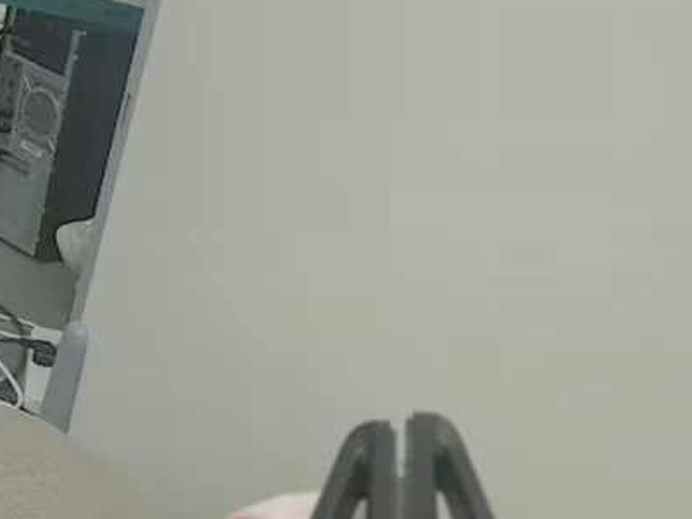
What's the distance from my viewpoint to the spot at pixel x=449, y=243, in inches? 24.8 in
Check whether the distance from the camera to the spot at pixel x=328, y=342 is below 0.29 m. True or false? False
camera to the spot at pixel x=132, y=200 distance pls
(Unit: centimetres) 90.7 cm
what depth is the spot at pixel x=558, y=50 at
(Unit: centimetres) 57.3 cm
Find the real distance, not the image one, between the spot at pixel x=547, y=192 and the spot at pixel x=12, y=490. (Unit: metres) 0.379 m
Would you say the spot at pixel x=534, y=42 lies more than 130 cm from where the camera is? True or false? False
